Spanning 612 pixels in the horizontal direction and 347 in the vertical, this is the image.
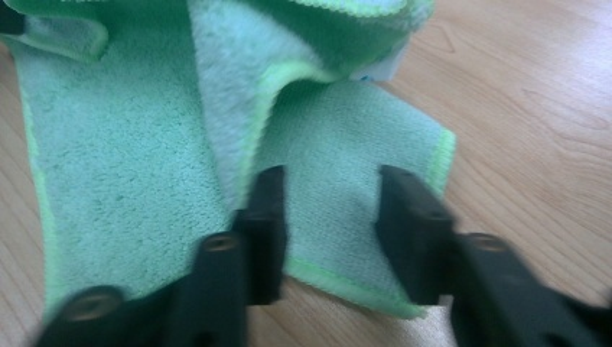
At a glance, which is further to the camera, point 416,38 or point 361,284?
point 416,38

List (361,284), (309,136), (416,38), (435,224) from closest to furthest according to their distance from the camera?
(435,224) → (361,284) → (309,136) → (416,38)

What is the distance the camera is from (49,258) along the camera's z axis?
0.362 feet

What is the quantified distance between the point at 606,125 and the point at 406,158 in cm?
10.2

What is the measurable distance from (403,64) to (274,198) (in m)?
0.115

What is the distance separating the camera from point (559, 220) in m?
0.123

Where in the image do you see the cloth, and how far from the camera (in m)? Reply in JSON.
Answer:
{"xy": [132, 190], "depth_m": 0.119}

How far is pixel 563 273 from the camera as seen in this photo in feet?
0.376

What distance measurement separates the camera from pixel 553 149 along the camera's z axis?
0.135m

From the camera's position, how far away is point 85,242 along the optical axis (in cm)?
10.7

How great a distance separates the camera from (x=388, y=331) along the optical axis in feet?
0.335

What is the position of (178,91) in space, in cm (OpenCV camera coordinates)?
(-5.9, -3.9, 14.7)

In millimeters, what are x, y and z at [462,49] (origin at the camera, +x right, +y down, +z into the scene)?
(82, -64, 161)

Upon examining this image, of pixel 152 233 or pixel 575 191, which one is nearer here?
pixel 152 233

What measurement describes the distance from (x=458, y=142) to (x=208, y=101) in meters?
0.107

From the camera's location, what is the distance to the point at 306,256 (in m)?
0.097

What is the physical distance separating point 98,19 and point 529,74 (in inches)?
8.67

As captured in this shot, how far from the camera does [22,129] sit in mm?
153
